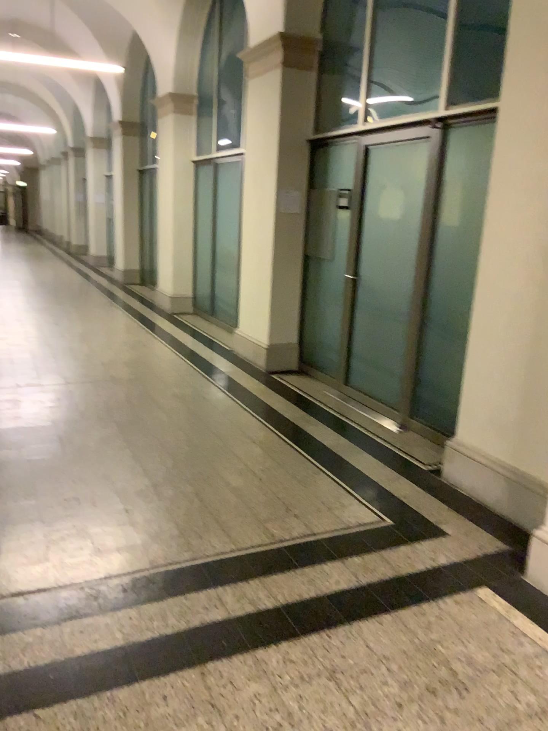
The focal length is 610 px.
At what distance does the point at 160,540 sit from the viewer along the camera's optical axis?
2.89 metres

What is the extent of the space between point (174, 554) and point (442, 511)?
4.79 feet

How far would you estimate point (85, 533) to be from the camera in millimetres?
2902

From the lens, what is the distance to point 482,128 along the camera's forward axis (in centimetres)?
373

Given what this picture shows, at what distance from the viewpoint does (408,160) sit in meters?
4.37

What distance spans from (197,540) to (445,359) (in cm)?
221

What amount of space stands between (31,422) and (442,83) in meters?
3.56

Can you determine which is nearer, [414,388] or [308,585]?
[308,585]

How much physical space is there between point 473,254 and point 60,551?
2.93m

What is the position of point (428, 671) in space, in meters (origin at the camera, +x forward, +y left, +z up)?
(2.10, -0.53, -1.08)

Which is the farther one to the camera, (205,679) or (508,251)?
(508,251)

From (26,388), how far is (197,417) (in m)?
1.48

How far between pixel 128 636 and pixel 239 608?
0.43m

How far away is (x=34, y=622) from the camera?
227 centimetres

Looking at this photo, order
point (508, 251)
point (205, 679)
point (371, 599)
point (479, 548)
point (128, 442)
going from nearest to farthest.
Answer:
1. point (205, 679)
2. point (371, 599)
3. point (479, 548)
4. point (508, 251)
5. point (128, 442)

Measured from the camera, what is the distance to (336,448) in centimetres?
416

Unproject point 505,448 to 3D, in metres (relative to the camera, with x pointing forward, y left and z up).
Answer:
(3.26, -1.24, -0.48)

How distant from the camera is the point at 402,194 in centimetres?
446

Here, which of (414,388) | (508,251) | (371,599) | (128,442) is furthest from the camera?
(414,388)

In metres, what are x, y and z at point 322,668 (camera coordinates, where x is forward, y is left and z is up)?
(2.10, -0.17, -1.07)

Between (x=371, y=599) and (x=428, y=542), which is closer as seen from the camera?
(x=371, y=599)

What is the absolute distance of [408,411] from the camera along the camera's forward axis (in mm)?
4551

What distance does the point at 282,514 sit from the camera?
10.4ft
